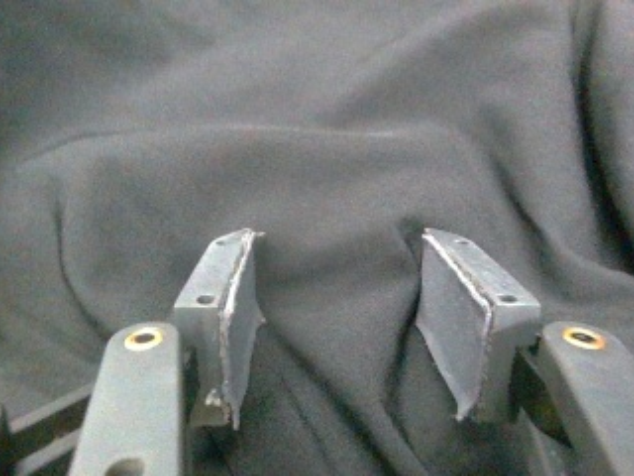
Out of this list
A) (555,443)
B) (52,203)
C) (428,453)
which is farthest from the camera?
(52,203)

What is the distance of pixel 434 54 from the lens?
0.173 meters

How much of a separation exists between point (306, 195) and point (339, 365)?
0.061 meters

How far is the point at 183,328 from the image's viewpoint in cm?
7.2

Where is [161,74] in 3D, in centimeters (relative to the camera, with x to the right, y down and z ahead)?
(-6.3, -6.6, 17.2)

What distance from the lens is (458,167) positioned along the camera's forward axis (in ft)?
0.513

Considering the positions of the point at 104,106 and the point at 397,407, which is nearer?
the point at 397,407

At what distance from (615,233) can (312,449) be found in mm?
124

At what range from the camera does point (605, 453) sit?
50 mm

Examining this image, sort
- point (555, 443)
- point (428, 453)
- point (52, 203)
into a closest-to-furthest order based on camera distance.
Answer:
1. point (555, 443)
2. point (428, 453)
3. point (52, 203)

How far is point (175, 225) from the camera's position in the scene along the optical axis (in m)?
0.134

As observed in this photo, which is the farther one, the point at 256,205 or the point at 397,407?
the point at 256,205

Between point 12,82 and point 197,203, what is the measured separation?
9.4 centimetres

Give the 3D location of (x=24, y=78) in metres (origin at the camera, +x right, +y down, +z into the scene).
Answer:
(-0.114, -0.062, 0.161)

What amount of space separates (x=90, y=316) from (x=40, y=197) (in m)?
0.052

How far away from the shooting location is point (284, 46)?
0.586 ft

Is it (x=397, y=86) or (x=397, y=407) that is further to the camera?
(x=397, y=86)

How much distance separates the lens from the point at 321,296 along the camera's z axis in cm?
12.1

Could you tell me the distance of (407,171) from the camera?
5.88 inches

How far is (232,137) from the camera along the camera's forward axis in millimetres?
148

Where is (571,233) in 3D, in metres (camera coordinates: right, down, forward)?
(0.083, -0.002, 0.143)

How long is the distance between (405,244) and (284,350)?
0.156 ft
